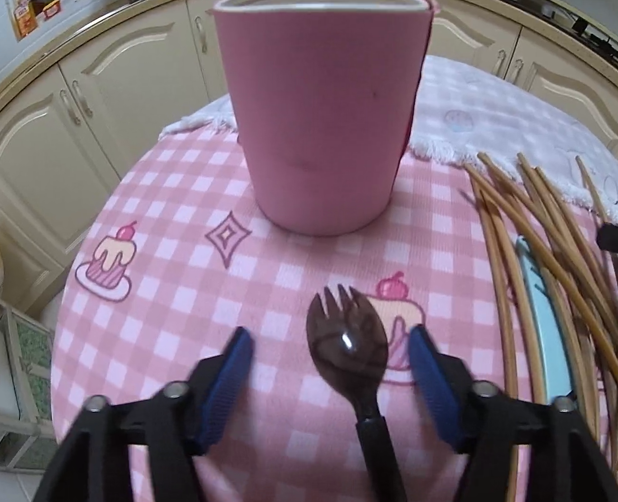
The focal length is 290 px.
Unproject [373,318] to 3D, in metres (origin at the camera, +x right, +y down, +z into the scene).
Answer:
(0.028, 0.030, 0.125)

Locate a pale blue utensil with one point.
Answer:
(537, 319)

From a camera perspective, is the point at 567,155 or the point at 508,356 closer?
the point at 508,356

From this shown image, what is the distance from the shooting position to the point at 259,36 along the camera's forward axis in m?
0.069

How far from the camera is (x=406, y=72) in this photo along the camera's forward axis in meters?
0.083

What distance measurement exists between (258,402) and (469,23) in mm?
838

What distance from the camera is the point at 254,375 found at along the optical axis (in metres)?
0.114

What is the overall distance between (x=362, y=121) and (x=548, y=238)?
0.144 m

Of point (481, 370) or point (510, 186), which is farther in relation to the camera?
point (510, 186)

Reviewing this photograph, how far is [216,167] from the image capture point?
0.180 m

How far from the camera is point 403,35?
0.069m

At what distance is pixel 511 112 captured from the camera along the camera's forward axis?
0.211 metres

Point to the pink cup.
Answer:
(321, 119)

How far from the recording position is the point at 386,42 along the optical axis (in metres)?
0.069

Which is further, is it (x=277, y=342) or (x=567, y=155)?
(x=567, y=155)

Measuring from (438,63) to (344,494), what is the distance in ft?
1.246

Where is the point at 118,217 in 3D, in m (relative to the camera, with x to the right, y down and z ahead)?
(-0.129, -0.023, 0.165)

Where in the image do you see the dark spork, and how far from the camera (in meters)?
(350, 347), 0.118 meters

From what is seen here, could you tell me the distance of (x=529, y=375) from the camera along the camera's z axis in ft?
0.336

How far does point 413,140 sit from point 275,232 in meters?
0.112
